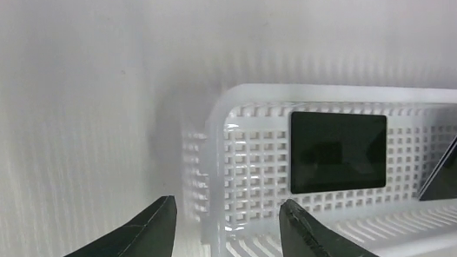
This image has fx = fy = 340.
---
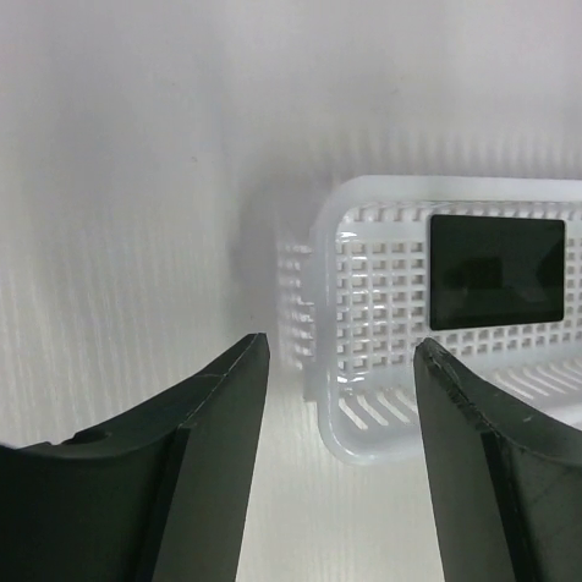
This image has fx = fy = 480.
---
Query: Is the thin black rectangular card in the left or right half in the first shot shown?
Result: Right.
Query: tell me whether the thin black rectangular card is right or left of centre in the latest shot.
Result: Right.
